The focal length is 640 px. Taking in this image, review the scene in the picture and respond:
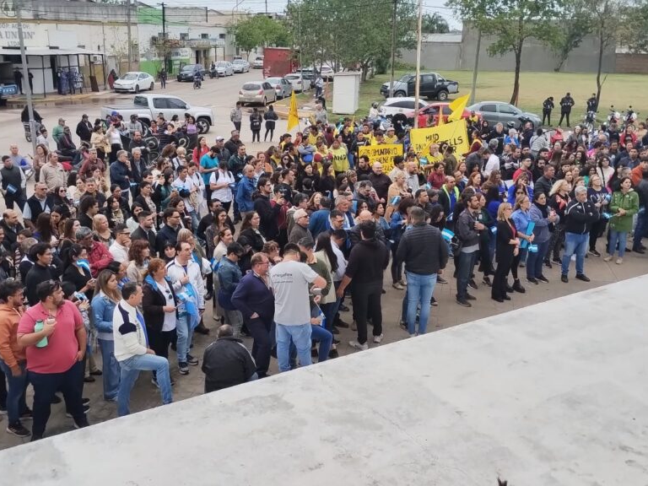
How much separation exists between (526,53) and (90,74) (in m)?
44.7

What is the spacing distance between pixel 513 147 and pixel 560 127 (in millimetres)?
17315

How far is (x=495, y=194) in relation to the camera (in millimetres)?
9950

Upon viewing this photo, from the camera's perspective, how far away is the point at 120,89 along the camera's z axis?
137 feet

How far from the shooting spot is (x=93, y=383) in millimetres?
7087

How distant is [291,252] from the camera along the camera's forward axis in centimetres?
646

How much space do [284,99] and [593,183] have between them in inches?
1191

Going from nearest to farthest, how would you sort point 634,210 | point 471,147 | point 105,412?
point 105,412, point 634,210, point 471,147

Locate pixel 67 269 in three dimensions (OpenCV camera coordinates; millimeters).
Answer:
(-2835, 295, 6959)

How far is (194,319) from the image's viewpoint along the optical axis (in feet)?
23.4

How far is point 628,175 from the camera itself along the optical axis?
12.0 metres

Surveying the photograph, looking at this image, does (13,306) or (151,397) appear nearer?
(13,306)

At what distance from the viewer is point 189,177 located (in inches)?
436

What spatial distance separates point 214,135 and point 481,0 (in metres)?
17.4

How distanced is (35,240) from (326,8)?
38.1m

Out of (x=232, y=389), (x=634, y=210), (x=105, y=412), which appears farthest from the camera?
(x=634, y=210)

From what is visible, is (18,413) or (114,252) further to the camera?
(114,252)

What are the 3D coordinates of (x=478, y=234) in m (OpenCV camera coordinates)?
(2.27, -0.13, 9.42)

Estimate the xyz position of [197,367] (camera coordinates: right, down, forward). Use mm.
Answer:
(-1485, 1456, 7393)

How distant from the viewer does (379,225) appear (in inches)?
363

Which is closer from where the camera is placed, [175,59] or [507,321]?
[507,321]

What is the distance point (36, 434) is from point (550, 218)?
8.11 m

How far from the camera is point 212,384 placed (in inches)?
221
